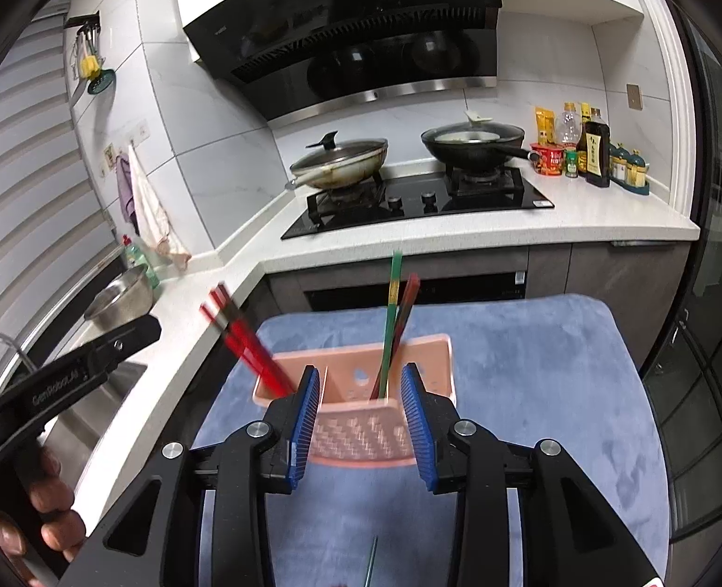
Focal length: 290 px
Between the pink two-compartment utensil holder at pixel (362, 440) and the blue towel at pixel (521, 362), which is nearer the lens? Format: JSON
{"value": "pink two-compartment utensil holder"}
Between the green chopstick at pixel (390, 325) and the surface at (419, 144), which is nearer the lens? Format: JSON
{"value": "green chopstick at pixel (390, 325)"}
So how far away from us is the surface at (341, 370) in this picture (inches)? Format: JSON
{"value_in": 11.5}
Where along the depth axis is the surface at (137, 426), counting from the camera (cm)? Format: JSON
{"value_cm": 34.2}
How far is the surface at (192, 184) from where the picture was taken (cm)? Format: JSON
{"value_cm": 66.0}
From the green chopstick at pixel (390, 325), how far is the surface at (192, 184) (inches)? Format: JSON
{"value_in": 28.4}
